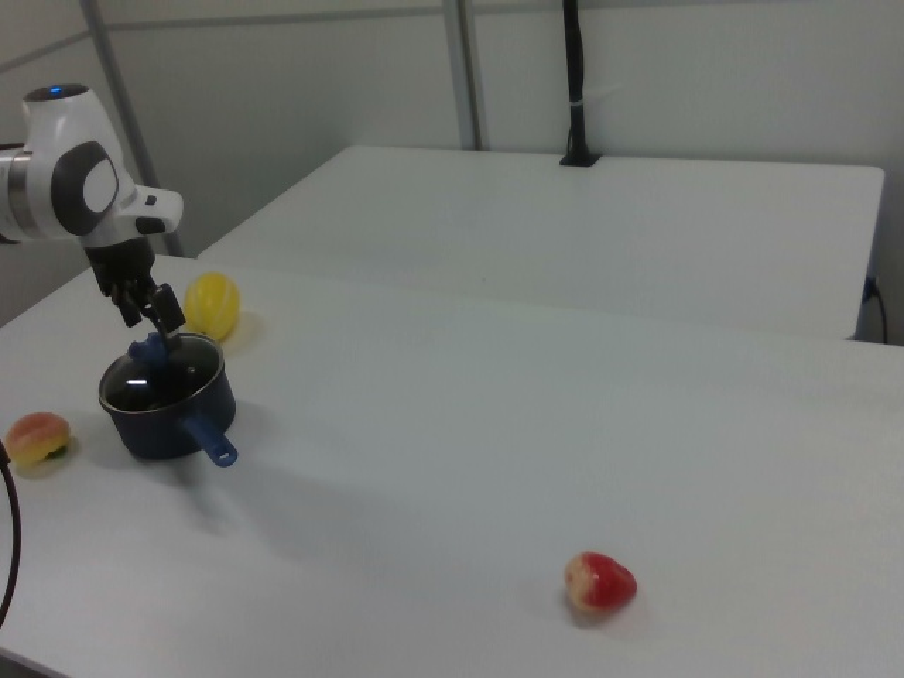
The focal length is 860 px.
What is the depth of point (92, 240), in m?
1.01
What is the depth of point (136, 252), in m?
1.04
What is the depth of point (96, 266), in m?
1.04
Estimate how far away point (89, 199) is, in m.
0.90
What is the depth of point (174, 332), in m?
1.11
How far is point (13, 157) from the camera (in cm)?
88.3
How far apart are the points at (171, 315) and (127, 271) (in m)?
0.08
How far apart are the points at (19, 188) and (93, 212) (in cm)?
7.3
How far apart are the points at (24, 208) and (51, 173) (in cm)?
4.6
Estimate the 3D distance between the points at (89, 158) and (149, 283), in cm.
20.8
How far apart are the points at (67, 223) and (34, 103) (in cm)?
13.8
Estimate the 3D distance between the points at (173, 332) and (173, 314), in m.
0.03
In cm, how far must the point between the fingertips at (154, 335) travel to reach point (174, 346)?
5.6
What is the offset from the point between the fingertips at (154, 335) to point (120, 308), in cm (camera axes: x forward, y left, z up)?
-0.4, 4.4, 3.6
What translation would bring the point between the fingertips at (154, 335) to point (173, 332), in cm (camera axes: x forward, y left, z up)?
-4.5, -4.0, 0.3
